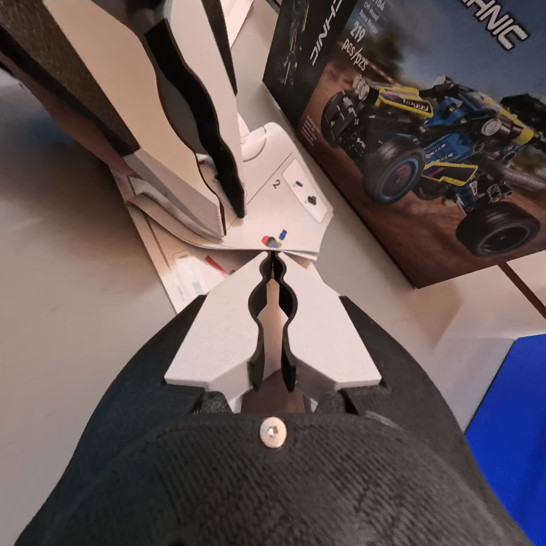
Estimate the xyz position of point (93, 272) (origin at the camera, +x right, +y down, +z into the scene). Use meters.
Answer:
(-0.100, -0.001, 0.128)

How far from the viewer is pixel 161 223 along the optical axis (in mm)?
144

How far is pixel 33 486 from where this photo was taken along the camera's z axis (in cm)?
9.4

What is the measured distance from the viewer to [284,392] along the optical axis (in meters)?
0.141

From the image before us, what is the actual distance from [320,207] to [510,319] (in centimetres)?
24.7

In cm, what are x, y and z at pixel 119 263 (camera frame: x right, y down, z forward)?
(-8.9, -0.5, 13.3)

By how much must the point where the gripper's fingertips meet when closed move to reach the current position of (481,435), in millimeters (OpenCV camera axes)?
(151, 132, 14)

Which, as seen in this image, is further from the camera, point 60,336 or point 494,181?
point 494,181

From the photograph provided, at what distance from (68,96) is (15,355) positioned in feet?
0.369

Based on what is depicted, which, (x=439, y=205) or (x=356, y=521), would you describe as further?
(x=439, y=205)

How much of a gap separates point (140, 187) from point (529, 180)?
22.7cm

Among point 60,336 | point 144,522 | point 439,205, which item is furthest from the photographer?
point 439,205

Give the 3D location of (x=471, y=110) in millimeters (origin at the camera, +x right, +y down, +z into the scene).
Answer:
(112, -92, 129)

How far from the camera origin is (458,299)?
0.230 meters

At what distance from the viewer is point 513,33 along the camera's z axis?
0.108 m

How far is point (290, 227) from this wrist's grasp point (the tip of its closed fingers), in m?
0.032

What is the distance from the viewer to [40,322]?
11.2 cm

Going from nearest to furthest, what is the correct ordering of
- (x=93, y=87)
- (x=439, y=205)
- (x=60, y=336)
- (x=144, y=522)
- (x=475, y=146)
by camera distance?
1. (x=144, y=522)
2. (x=93, y=87)
3. (x=60, y=336)
4. (x=475, y=146)
5. (x=439, y=205)

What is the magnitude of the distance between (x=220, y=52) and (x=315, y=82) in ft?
0.353

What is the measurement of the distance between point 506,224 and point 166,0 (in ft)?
0.682

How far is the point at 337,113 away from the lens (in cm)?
18.4

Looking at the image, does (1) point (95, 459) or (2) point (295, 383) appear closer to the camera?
(1) point (95, 459)

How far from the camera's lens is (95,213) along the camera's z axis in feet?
0.453

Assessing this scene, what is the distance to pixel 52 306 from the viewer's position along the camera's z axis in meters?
0.116

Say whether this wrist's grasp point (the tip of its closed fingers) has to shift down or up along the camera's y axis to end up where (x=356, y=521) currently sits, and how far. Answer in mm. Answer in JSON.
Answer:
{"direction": "down", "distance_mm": 56}

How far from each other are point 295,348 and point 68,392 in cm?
11.3

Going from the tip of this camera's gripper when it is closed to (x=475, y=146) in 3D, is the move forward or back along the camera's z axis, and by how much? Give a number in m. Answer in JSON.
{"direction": "back", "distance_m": 0.018}
